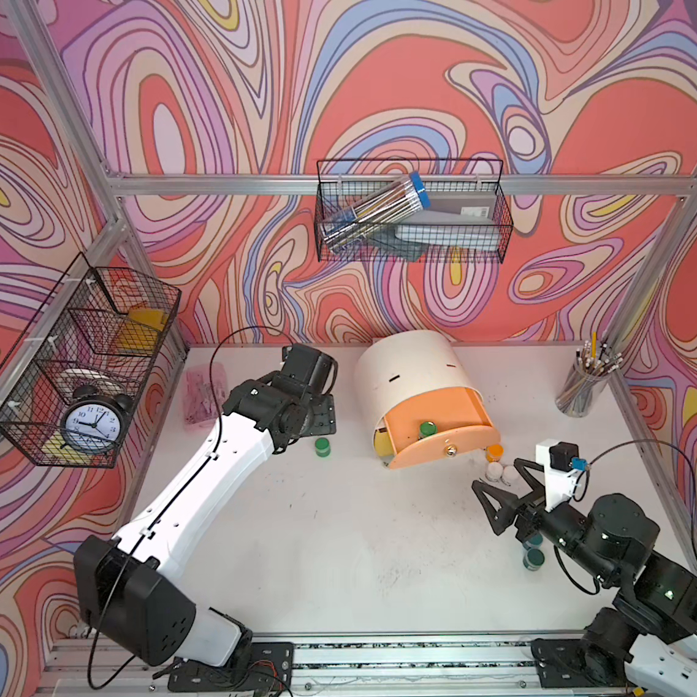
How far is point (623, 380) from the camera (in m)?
1.214
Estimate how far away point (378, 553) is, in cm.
87.4
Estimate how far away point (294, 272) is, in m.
1.093
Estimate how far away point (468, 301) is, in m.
1.171
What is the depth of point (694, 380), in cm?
94.3
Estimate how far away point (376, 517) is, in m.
0.918
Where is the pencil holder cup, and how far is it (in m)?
(594, 363), 0.965 m
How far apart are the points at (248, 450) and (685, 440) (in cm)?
94.5
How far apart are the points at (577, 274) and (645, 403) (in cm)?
36.5
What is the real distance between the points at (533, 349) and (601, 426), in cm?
28.7
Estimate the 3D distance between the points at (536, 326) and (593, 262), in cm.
21.6
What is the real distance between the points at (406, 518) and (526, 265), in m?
0.661
